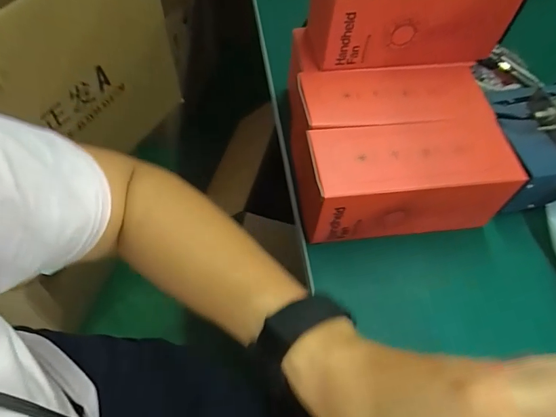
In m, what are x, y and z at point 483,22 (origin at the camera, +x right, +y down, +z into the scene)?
(0.194, -0.176, 0.393)

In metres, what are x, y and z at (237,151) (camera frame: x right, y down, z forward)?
(-0.167, -0.237, 1.716)

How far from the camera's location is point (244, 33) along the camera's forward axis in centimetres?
104.5

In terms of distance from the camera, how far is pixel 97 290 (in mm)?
1055

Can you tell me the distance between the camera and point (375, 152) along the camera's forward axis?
36.6 cm

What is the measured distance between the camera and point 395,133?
14.84 inches

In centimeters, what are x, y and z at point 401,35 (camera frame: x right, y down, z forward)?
(11.7, -16.5, 39.4)

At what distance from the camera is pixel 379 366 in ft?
0.67

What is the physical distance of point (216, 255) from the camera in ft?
0.89

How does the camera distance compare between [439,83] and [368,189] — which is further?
[439,83]

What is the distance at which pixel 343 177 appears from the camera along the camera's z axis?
351 mm

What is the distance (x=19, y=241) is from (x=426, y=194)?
0.30m

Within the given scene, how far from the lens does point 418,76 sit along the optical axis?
0.42 metres

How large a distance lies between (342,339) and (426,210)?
0.19m

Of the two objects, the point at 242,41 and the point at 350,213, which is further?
the point at 242,41

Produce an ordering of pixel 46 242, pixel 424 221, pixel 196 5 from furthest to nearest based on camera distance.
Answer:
1. pixel 196 5
2. pixel 424 221
3. pixel 46 242

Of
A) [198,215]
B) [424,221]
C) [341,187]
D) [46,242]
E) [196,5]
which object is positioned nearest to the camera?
[46,242]

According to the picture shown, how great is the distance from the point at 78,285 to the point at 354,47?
936mm

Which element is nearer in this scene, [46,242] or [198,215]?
[46,242]

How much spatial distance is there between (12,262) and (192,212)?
0.11 meters

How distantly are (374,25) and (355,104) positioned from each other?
73 millimetres

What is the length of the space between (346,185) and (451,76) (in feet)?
0.61

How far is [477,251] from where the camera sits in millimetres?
460
